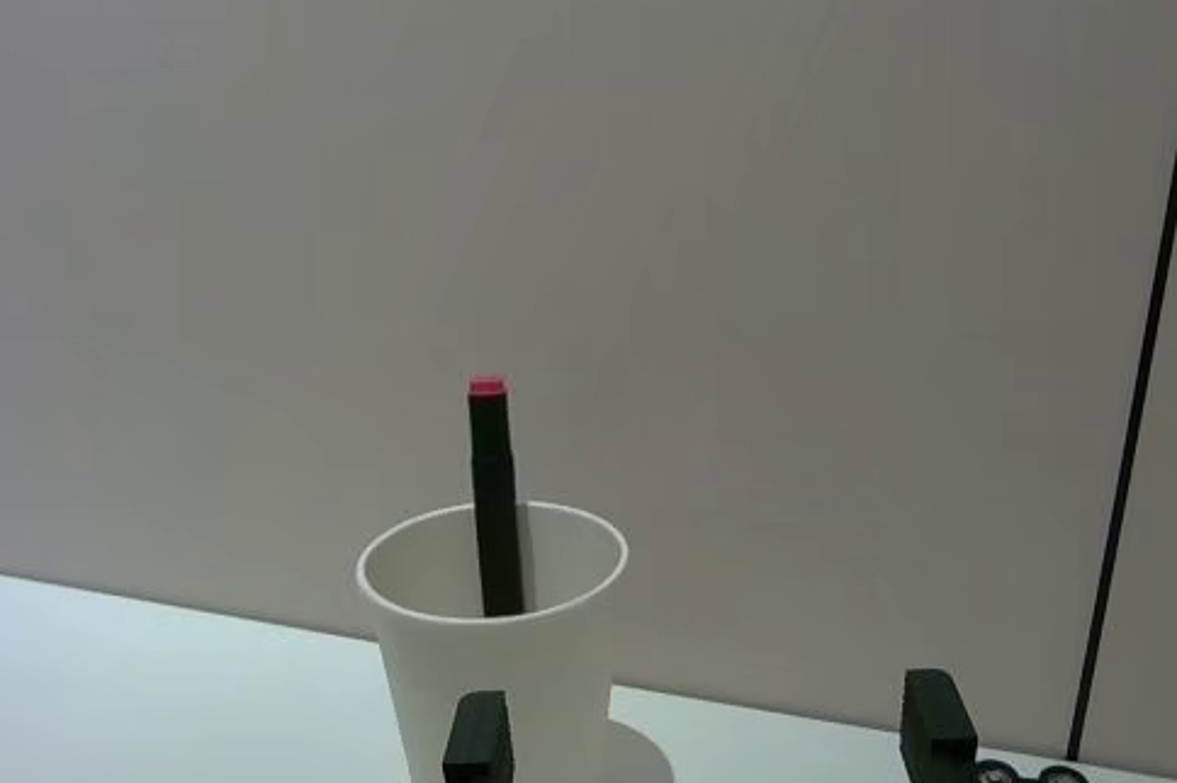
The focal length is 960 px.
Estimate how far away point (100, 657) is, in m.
0.46
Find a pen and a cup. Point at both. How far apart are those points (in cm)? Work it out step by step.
Pen: at (492, 472), depth ≈ 34.3 cm
Cup: at (541, 655), depth ≈ 29.3 cm
Difference across the image ≈ 5.9 cm
Depth difference = 34.3 - 29.3 = 5.0 cm
Straight-line distance = sqrt(difference across the image^2 + depth difference^2) = sqrt(5.9^2 + 5.0^2) = 7.7 cm
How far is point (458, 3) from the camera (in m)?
0.36
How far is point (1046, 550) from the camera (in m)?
0.37
